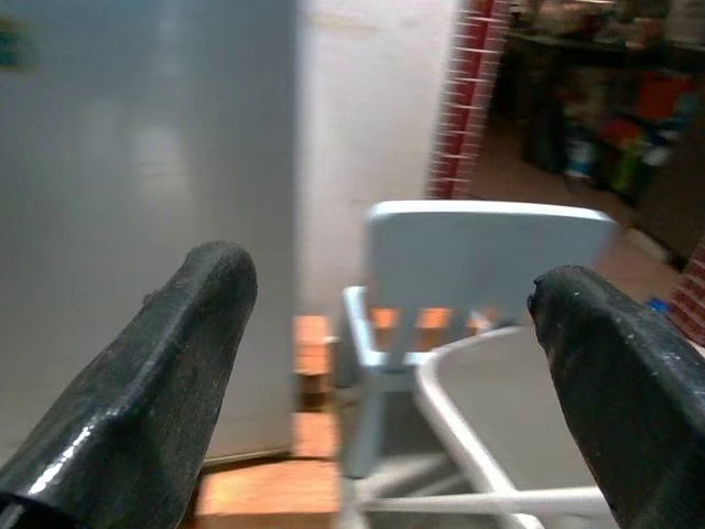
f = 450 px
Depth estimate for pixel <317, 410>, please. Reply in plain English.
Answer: It's about 0.836 m away.
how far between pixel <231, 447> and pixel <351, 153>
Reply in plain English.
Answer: About 0.593 m, straight-line.
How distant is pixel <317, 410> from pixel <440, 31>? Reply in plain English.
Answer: About 0.758 m apart.
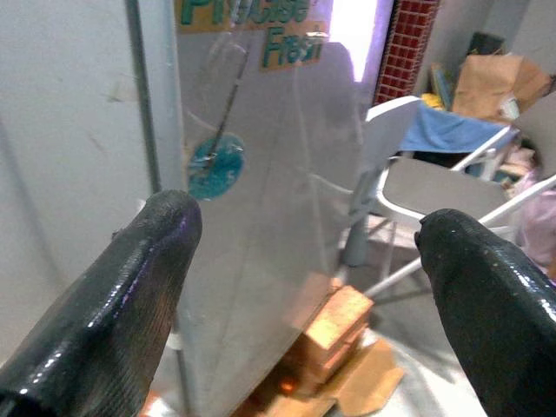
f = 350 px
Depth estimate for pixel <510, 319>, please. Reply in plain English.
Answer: It's about 0.066 m away.
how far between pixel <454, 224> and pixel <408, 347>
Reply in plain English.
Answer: About 1.059 m, straight-line.
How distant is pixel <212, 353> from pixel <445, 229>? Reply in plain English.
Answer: About 0.456 m apart.
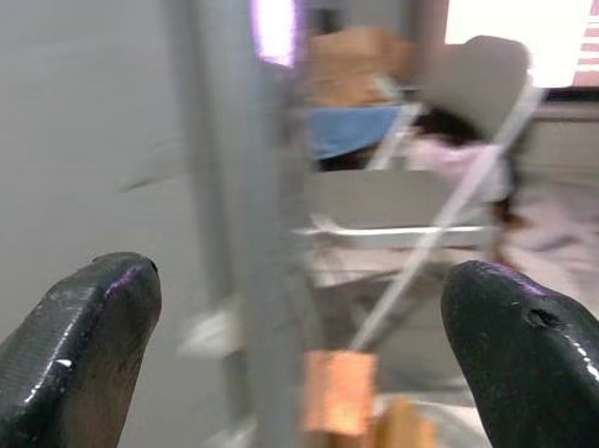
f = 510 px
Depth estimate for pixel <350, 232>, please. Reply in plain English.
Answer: It's about 1.025 m away.
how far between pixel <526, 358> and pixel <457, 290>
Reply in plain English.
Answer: About 0.029 m, straight-line.
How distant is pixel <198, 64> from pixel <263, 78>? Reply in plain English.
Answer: About 0.040 m apart.
